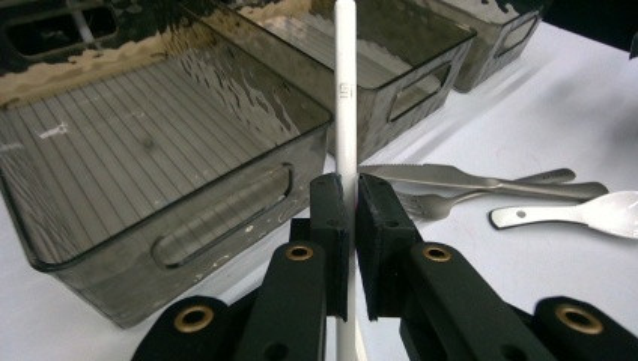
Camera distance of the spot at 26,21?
267 mm
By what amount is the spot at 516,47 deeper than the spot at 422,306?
315 mm
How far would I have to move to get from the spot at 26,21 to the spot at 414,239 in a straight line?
355 mm
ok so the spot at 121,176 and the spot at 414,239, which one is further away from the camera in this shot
the spot at 121,176
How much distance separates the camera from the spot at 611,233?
246 mm
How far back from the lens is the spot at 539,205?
262 mm
